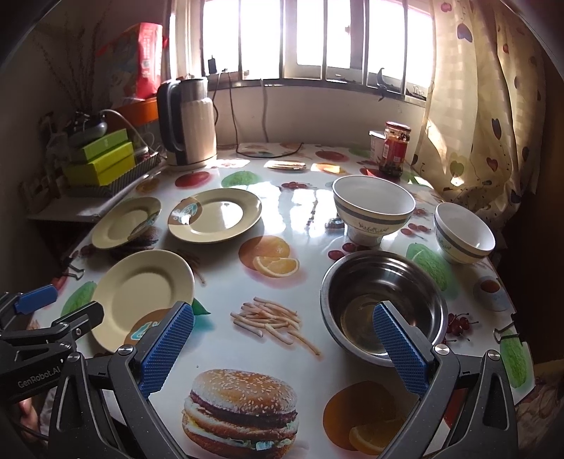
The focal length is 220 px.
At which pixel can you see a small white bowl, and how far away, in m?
(463,232), 0.253 m

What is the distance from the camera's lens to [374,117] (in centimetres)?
59.7

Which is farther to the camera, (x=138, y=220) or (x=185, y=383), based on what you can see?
(x=138, y=220)

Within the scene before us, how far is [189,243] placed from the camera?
0.28 meters

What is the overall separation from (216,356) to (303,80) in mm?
745

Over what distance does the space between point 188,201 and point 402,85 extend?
75.6cm

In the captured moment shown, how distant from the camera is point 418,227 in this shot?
317 millimetres

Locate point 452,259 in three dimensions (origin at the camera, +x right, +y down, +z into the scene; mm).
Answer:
(241, 27, 235)

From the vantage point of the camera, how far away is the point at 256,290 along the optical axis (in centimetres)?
22.7

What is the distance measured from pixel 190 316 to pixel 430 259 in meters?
0.31

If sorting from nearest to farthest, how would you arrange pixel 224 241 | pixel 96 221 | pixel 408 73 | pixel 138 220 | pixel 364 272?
pixel 364 272, pixel 224 241, pixel 138 220, pixel 96 221, pixel 408 73

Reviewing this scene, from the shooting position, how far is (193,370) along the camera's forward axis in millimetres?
156

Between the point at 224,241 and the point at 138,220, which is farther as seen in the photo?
the point at 138,220

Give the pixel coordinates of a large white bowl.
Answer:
[373, 208]

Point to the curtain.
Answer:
(486,105)

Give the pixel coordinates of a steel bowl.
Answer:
(356, 312)

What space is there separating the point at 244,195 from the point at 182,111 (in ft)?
0.94

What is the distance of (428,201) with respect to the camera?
1.272 feet

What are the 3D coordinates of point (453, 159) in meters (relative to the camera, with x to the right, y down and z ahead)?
(0.498, -0.235, 0.451)

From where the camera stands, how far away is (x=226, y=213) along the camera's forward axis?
1.072 ft

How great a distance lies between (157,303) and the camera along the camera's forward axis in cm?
20.4

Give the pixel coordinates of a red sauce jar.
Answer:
(394, 148)

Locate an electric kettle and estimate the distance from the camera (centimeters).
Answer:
[188, 119], 42.0 centimeters
